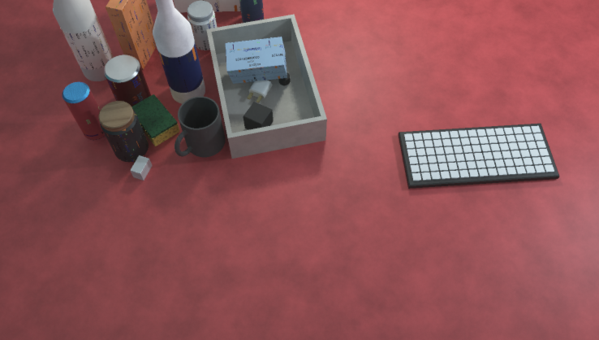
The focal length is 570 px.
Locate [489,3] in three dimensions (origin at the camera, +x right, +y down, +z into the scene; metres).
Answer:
(0.468, -0.408, 1.413)

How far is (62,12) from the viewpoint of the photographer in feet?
3.703

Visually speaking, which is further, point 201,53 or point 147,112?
point 201,53

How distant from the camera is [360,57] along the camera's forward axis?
52.23 inches

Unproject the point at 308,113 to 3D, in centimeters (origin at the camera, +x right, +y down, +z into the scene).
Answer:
(2.0, -12.2, 124.1)

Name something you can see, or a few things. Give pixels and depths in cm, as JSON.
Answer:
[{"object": "can", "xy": [84, 109], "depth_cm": 112.3}, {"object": "sponge", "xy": [156, 119], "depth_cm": 119.5}, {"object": "block", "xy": [257, 116], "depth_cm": 118.3}, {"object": "keyboard", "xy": [476, 155], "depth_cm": 116.5}]

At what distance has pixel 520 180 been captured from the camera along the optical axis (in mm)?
1149

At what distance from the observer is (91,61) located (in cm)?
124.1

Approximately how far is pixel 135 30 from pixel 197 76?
0.568 feet

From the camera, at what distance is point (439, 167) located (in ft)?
3.779

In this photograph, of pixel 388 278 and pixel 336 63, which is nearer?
pixel 388 278

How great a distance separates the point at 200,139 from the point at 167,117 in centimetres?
11.5

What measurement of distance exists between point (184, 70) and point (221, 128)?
14.3cm

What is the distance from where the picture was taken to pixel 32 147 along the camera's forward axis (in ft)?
3.955

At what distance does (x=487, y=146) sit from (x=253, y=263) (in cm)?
53.1

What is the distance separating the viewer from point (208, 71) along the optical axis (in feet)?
4.292

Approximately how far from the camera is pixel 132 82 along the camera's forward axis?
3.844 feet

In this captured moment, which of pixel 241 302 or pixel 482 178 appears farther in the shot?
pixel 482 178
